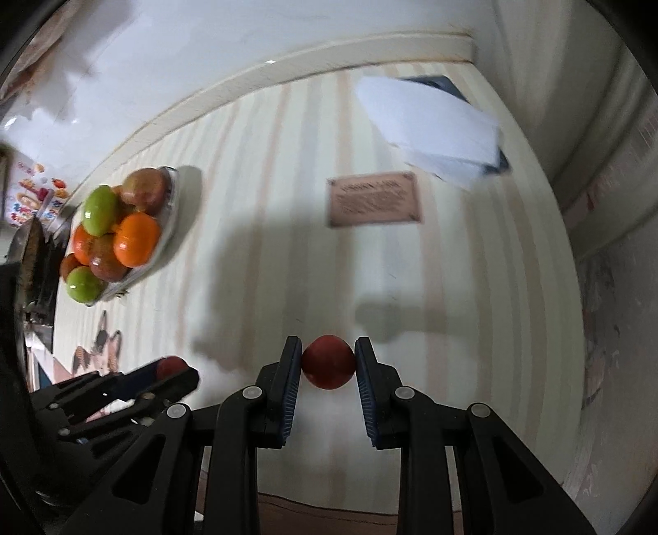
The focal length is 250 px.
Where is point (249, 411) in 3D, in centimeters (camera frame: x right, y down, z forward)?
(-2.4, 4.1, 6.9)

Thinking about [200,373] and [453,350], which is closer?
[453,350]

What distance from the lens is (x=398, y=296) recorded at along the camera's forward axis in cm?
16.7

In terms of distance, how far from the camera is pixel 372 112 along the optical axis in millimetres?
196

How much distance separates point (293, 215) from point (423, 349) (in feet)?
0.480

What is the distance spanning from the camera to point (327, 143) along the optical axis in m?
0.220

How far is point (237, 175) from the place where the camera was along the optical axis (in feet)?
0.798

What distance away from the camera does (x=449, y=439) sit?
0.061 m

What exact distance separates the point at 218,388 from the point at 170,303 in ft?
0.344

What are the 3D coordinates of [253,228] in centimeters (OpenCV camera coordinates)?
(-6.5, -4.5, 21.6)

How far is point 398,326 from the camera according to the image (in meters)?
0.162

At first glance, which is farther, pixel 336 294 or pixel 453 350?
pixel 336 294

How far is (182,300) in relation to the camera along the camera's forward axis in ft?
0.726

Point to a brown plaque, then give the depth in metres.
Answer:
(374, 200), 0.191 metres

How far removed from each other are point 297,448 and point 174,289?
19.1 cm

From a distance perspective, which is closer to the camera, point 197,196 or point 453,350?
point 453,350

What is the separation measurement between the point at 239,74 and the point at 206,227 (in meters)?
0.238

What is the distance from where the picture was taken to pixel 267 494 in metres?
0.150
